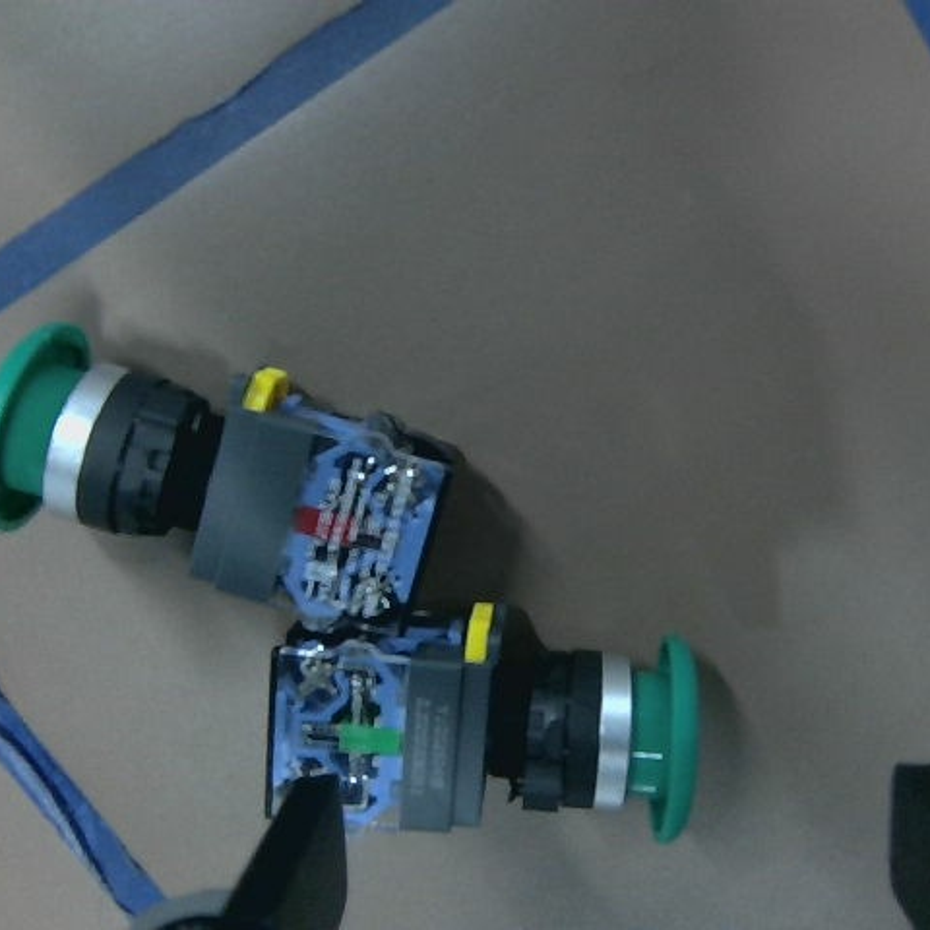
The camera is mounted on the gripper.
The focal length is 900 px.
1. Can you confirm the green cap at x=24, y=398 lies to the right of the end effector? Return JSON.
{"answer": false}
